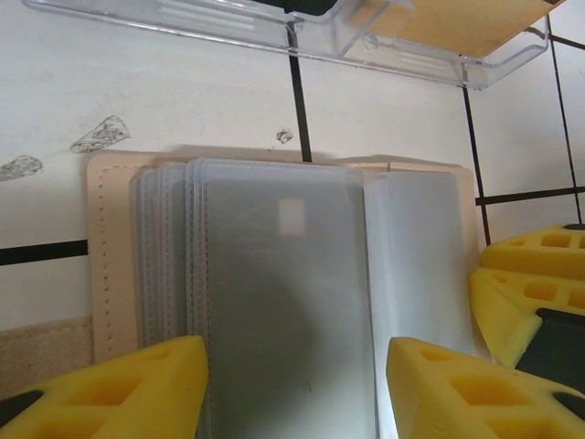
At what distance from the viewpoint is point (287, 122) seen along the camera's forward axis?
12.6 centimetres

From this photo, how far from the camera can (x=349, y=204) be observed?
4.91 inches

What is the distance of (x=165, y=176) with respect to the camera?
0.099 m

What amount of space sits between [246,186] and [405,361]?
0.205ft

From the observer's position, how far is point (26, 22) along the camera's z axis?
0.299 ft

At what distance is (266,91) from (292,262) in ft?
0.193

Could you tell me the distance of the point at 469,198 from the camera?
0.168 meters

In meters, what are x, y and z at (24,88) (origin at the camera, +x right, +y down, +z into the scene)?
(-0.067, -0.033, 0.089)

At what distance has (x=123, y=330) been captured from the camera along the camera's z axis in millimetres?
93

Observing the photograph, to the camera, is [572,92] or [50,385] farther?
[572,92]

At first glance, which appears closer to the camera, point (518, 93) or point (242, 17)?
point (242, 17)

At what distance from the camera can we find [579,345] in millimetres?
114

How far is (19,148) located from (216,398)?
81 millimetres

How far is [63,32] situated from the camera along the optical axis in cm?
9.5

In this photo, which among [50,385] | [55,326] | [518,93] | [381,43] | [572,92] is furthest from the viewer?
[572,92]

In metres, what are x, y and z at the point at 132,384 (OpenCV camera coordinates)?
(-0.031, 0.032, 0.071)

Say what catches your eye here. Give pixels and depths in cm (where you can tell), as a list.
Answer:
- clear plastic compartment box [274, 27]
- white tiled desk [137, 91]: 10.3 cm

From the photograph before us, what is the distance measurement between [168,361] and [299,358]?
45 mm
